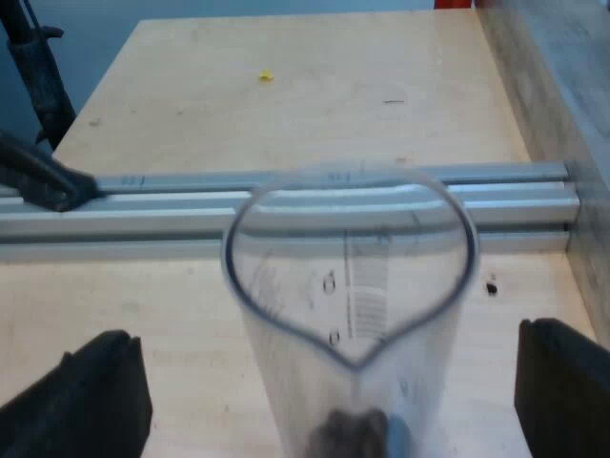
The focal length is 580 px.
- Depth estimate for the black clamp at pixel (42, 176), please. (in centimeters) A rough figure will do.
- 26cm
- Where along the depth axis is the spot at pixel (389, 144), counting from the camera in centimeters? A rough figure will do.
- 34cm
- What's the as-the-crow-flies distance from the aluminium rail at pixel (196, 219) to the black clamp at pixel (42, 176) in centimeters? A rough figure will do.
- 7cm
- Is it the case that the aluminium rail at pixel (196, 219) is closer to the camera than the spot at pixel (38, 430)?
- no
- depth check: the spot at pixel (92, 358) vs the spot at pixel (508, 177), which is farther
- the spot at pixel (508, 177)
